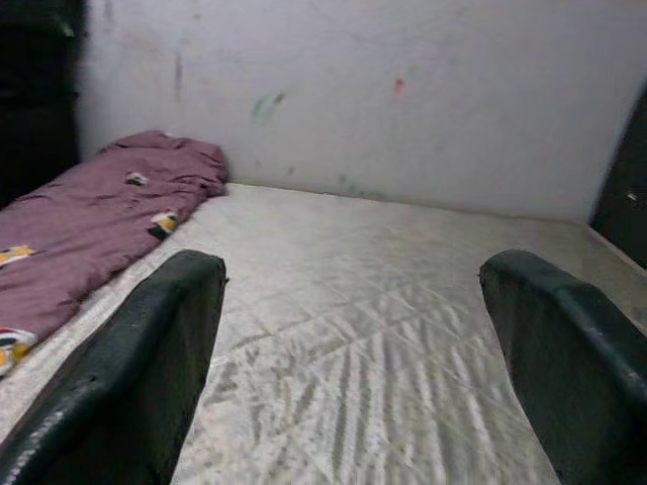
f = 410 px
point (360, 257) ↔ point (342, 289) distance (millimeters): 160
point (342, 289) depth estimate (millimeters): 859
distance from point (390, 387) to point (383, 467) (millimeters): 135
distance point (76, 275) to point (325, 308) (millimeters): 478
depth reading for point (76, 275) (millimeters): 781
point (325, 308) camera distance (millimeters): 793
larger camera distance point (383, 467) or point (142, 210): point (142, 210)
